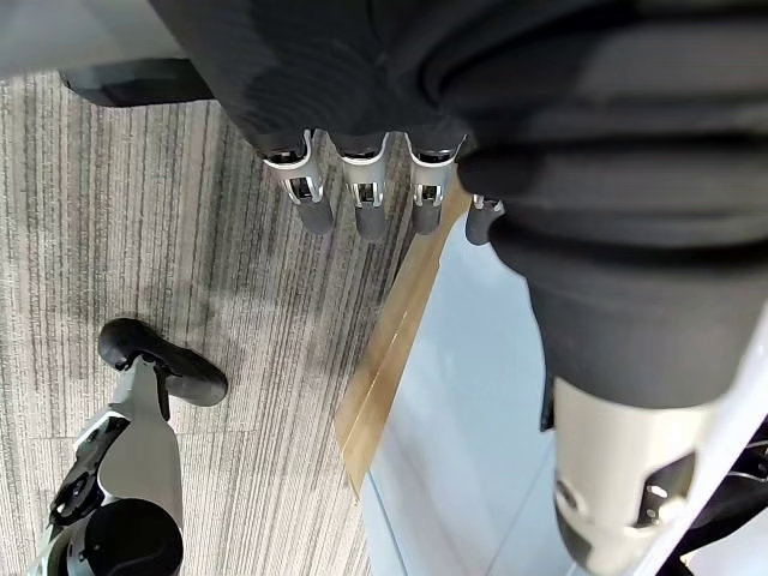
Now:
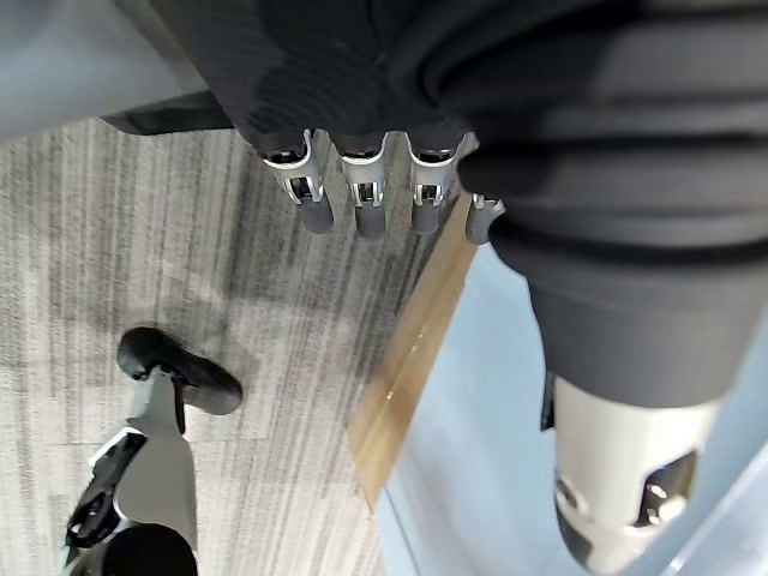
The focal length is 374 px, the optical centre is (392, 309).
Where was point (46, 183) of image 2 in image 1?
[21, 173]
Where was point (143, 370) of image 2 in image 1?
[125, 360]
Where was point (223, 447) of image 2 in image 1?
[210, 439]
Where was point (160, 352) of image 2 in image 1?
[141, 342]
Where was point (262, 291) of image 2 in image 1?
[243, 280]
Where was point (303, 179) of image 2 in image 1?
on the gripper
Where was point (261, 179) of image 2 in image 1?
[236, 167]
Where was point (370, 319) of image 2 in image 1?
[352, 309]
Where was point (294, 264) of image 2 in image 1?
[274, 253]
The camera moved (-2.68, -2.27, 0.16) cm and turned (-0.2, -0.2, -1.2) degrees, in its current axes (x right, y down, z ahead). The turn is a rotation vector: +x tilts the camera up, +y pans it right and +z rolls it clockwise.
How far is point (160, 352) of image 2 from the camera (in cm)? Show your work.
Same point in image 1: (141, 342)
Lens distortion: small
Without the rotation = (141, 342) rotated by (0.2, 0.2, 1.2) degrees = (142, 335)
Disparity in x = 142 − 160 = -18 px
Pixels from centre = 142 − 392 = -250 px
Depth = (focal length × move right − pixels from centre × move ahead) ÷ disparity = (374 × (-2.68) − (-250) × 0.16) ÷ (-18) = (-1002.32 − (-40)) ÷ (-18) = -962.32 ÷ (-18) = 53.5 cm
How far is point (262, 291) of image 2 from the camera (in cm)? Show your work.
Same point in image 1: (243, 280)
Lens distortion: small
Without the rotation = (243, 280) rotated by (0.2, 0.2, 1.2) degrees = (245, 276)
Disparity in x = 245 − 262 = -17 px
Pixels from centre = 245 − 392 = -147 px
Depth = (focal length × move right − pixels from centre × move ahead) ÷ disparity = (374 × (-2.68) − (-147) × 0.16) ÷ (-17) = (-1002.32 − (-23.52)) ÷ (-17) = -978.8 ÷ (-17) = 57.6 cm
